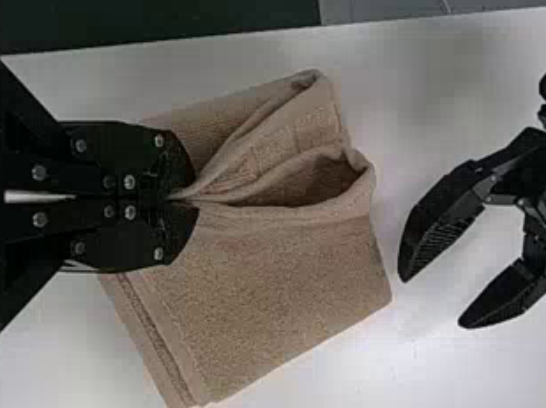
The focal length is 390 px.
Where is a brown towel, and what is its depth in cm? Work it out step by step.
Position in the image: (274, 279)
Edge pixels: (180, 112), (302, 353)
Apparent size = sqrt((302 - 180)^2 + (353 - 112)^2) = 270 px
Physical size: about 19.2 cm
Distance from the camera = focal length * physical size / apparent size = 390 * 19.2 / 270 = 27.7 cm
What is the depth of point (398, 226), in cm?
35.2
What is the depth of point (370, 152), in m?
0.33
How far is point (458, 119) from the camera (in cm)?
36.4
